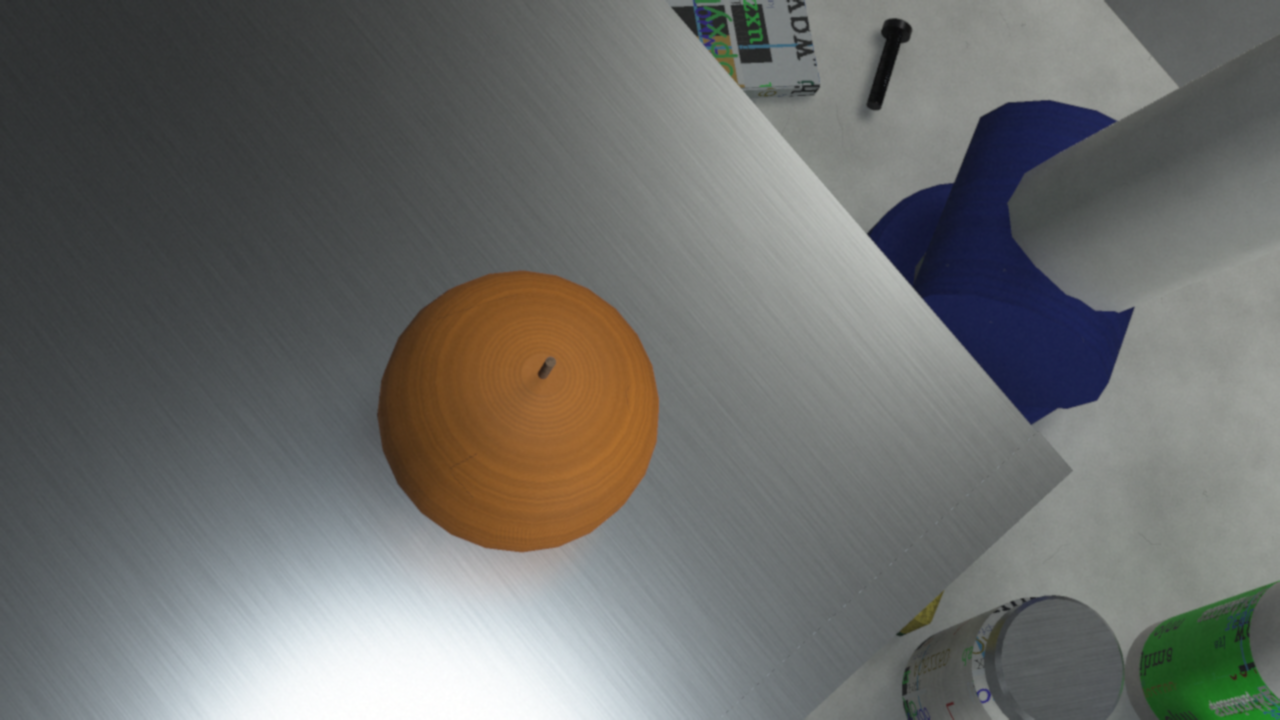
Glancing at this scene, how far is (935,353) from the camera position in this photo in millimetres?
547

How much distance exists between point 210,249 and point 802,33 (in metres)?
0.491

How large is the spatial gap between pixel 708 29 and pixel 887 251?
0.144 metres

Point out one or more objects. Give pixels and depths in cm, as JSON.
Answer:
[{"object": "jar", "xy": [1018, 665], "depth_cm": 76.2}]

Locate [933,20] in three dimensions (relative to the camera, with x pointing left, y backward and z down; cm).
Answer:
(-15.1, -97.0, -17.4)

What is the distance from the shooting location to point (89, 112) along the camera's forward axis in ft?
1.672

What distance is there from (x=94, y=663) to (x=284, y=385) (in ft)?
0.282

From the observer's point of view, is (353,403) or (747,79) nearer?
(353,403)

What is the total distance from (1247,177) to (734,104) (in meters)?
0.215

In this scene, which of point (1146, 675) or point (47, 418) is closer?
point (47, 418)

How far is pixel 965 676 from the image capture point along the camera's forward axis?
784 millimetres

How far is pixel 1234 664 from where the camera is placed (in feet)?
2.609

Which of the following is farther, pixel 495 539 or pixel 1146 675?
pixel 1146 675

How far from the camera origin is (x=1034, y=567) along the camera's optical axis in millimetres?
893

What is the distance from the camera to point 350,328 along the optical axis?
509mm

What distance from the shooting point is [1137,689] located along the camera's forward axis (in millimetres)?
875

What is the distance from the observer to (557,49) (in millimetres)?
548

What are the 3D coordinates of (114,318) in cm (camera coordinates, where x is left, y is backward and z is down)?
(13.7, -49.5, -1.1)
